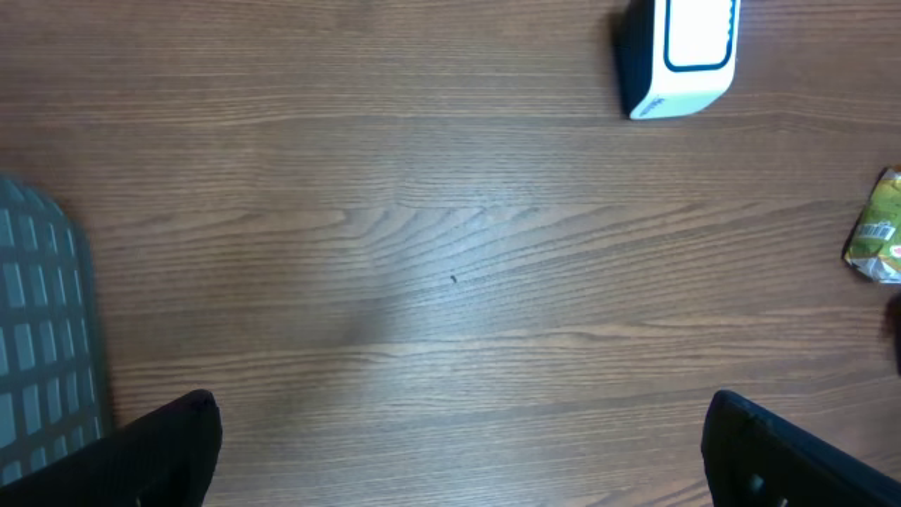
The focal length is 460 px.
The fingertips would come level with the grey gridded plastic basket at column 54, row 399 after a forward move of 14.2 centimetres.
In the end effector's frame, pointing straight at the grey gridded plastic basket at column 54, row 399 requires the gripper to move down.
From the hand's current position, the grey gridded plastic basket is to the left.
